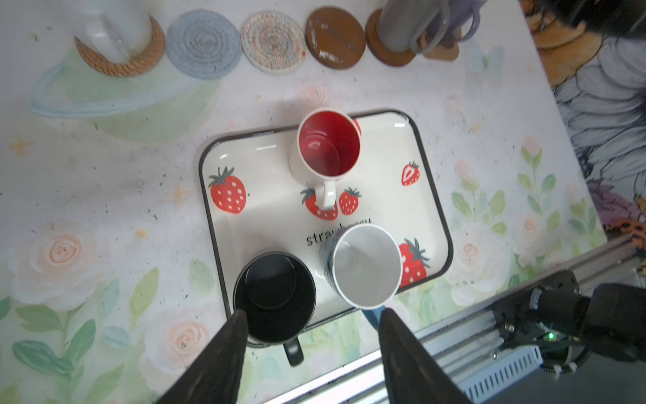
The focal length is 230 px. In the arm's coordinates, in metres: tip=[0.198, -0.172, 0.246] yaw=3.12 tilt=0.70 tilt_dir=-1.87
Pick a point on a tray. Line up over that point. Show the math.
Tray: at (266, 167)
Spot straight below the gripper: (276, 269)
Error right in the picture ≈ -0.018 m
Error up in the picture ≈ 0.136 m
Picture right, in the arm's axes = (cos(yaw), sin(yaw)) = (cos(3.12), sin(3.12)) = (-1.000, 0.022)
Picture up, in the arm's axes = (-sin(yaw), cos(yaw)) = (-0.022, -1.000)
Move = error right * picture right + error up * picture up = -0.018 * (-1.000, 0.022) + 0.136 * (-0.022, -1.000) = (0.015, -0.136) m
Target = tip + move = (0.198, -0.172) + (0.015, -0.136) = (0.213, -0.308) m
Distance to move = sqrt(0.015^2 + (-0.136)^2) = 0.137 m
Lined up already (within 0.02 m)? 0.137 >= 0.02, so no
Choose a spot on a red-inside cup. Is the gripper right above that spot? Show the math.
Red-inside cup: at (328, 146)
Spot straight below the gripper: (276, 269)
Error right in the picture ≈ 0.075 m
Error up in the picture ≈ 0.170 m
Picture right, in the arm's axes = (cos(yaw), sin(yaw)) = (cos(3.12), sin(3.12)) = (-1.000, 0.022)
Picture up, in the arm's axes = (-sin(yaw), cos(yaw)) = (-0.022, -1.000)
Move = error right * picture right + error up * picture up = 0.075 * (-1.000, 0.022) + 0.170 * (-0.022, -1.000) = (-0.079, -0.168) m
Target = tip + move = (0.198, -0.172) + (-0.079, -0.168) = (0.119, -0.340) m
Distance to move = sqrt((-0.079)^2 + (-0.168)^2) = 0.186 m
Lined up (within 0.02 m)? 0.186 >= 0.02, so no
